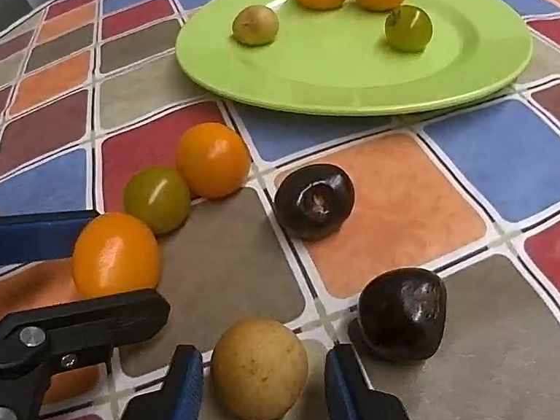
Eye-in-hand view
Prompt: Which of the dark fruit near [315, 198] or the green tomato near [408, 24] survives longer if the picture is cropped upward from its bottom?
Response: the green tomato

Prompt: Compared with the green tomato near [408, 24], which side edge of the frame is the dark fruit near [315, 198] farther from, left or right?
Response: right

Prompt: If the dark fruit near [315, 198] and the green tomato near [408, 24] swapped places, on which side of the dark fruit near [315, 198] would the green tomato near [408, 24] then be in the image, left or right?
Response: left

